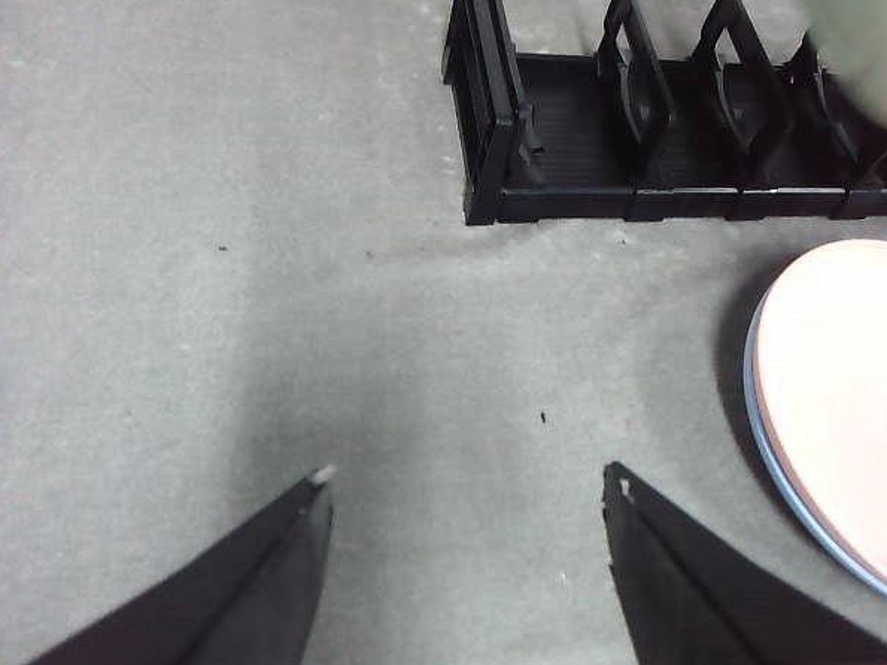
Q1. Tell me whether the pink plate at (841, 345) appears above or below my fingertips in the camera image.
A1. Above.

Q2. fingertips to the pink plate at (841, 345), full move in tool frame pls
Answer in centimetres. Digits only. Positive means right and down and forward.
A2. (20.6, 7.3, 24.7)

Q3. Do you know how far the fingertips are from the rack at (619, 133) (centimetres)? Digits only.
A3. 33.9

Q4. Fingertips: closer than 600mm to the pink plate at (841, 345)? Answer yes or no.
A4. Yes.

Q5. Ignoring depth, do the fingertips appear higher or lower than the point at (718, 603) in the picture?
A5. Higher.

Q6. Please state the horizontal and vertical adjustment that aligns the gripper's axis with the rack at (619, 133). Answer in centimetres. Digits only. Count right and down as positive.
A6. (9.0, -3.5)

